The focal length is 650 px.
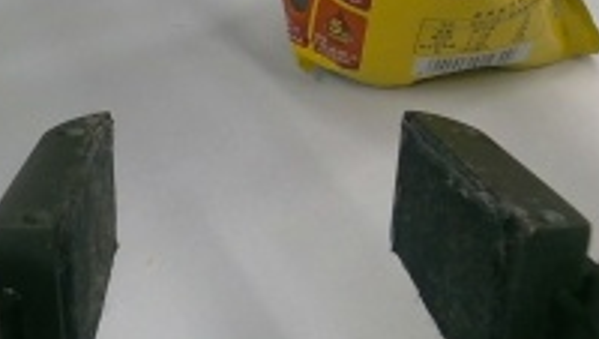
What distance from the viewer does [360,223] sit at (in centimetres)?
19.1

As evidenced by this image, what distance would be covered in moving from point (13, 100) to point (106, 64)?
0.037m

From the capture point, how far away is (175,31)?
24.2 cm

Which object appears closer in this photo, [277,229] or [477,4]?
[477,4]

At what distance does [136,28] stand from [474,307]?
0.194 meters

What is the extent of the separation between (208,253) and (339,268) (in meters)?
0.038

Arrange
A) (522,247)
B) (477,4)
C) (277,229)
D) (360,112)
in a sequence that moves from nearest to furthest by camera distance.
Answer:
(522,247) → (477,4) → (277,229) → (360,112)

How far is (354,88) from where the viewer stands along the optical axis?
21.9 centimetres

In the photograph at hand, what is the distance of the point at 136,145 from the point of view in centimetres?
21.2

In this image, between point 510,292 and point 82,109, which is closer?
point 510,292

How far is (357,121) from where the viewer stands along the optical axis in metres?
0.212

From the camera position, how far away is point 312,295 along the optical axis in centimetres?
18.0

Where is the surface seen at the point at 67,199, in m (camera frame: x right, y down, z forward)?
(-0.028, 0.004, 0.075)

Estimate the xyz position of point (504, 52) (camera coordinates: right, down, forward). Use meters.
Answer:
(0.059, -0.034, 0.198)

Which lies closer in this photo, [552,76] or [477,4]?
[477,4]

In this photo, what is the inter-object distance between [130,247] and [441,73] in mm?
108

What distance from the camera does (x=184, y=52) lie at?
0.772 feet

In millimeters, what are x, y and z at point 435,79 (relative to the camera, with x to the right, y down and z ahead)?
(43, -30, 219)

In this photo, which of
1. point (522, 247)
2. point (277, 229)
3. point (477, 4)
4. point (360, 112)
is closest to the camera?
point (522, 247)

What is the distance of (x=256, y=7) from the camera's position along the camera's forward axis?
246mm

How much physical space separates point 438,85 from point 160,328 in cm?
11.6

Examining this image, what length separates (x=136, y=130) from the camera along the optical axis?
0.216m

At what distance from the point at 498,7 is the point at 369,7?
1.26 inches
